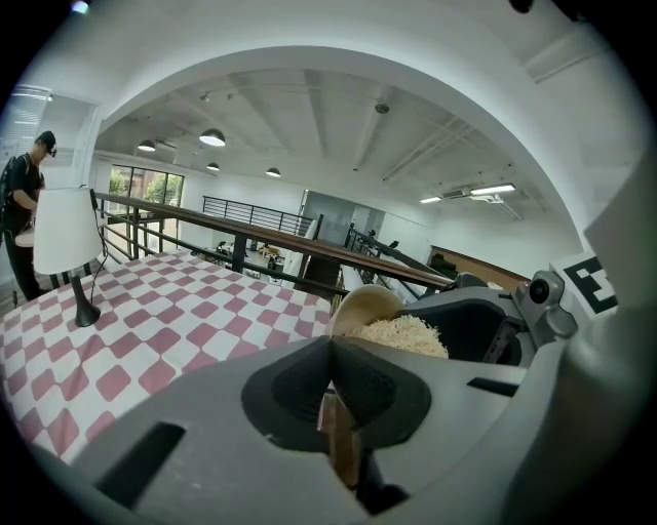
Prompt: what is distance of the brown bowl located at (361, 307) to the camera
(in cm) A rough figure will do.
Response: 15

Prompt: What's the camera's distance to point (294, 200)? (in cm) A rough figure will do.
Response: 588

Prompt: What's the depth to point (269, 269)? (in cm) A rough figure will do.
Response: 85

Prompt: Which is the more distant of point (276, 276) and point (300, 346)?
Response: point (276, 276)

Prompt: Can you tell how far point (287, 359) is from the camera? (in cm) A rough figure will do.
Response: 7

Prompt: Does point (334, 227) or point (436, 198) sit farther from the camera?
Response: point (334, 227)

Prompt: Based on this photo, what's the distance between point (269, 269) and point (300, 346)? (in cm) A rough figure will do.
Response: 83

